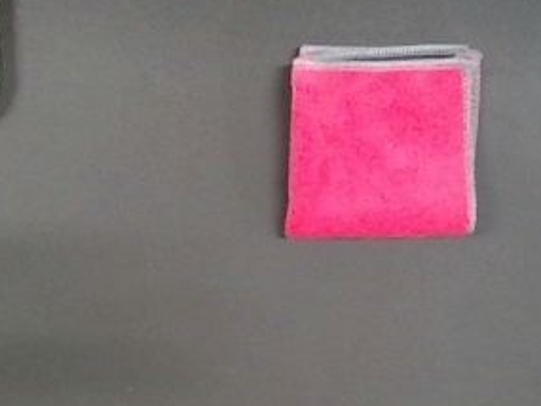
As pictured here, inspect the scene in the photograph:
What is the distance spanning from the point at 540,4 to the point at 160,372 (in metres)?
0.35

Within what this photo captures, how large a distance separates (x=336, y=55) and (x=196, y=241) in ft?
0.50

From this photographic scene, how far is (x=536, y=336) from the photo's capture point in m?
0.51

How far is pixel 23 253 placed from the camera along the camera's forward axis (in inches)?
19.57

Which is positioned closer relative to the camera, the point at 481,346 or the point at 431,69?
the point at 431,69

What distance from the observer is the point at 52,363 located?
51.0 centimetres

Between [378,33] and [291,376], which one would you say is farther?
[291,376]

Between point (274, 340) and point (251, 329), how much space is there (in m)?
0.02

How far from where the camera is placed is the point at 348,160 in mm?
472

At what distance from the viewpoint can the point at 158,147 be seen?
487mm

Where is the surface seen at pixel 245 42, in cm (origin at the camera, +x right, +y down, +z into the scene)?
(-1.6, -10.2, 47.7)

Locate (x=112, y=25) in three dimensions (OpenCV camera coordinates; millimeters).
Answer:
(-101, -113, 474)

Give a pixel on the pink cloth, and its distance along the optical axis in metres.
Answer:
(382, 152), 0.474 metres

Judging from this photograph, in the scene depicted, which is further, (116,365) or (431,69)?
(116,365)

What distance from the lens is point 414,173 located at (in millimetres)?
473

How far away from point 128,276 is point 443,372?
23.0 cm

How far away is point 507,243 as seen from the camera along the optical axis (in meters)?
0.50

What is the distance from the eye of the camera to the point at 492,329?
0.51 metres
